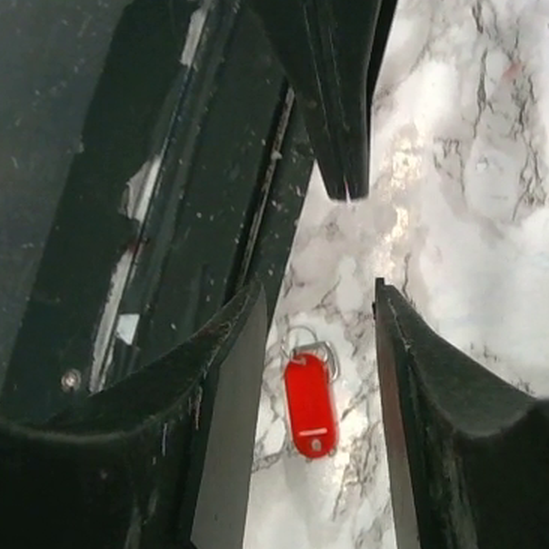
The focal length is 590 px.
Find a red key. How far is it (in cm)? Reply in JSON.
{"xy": [314, 426], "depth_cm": 27.9}
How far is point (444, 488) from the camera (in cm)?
6.0
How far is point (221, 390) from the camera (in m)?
0.101
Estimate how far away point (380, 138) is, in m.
0.307
